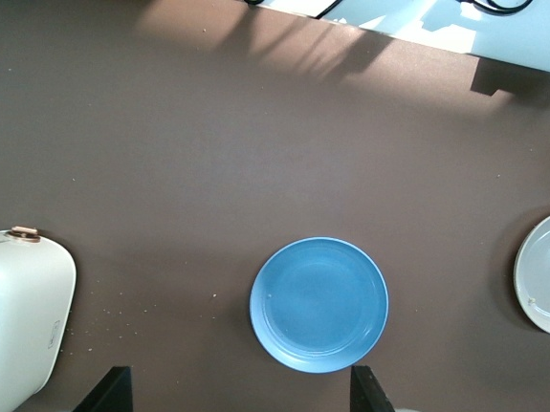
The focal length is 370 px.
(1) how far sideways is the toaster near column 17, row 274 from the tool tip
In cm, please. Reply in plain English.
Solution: It comes to 25.7 centimetres to the left.
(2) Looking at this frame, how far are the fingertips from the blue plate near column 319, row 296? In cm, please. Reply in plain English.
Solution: About 39.5 centimetres.
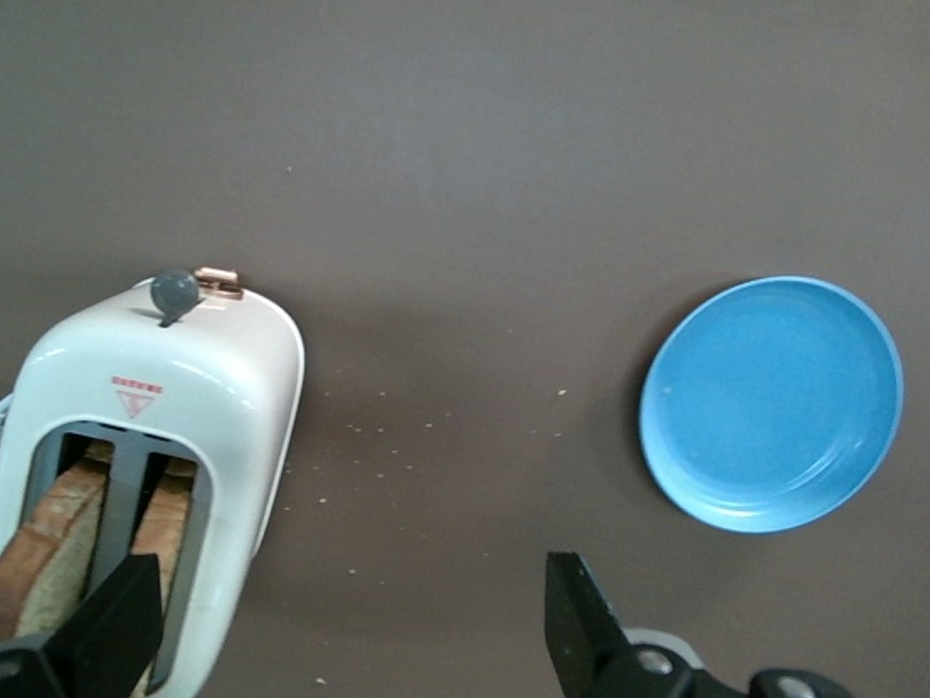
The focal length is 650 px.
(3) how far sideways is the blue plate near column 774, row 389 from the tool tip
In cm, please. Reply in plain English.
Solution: It comes to 30.0 centimetres to the right.
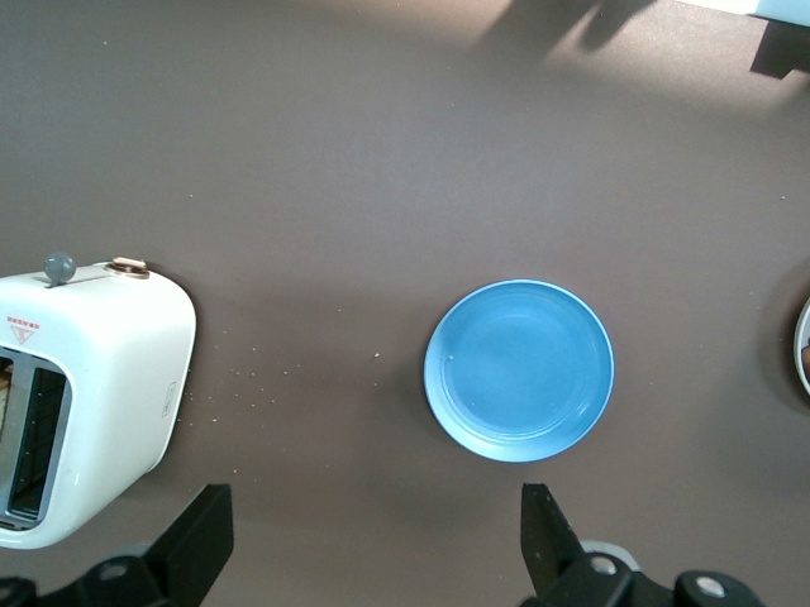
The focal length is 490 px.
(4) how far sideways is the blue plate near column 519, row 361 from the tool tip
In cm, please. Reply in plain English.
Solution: It comes to 13.0 centimetres to the right.
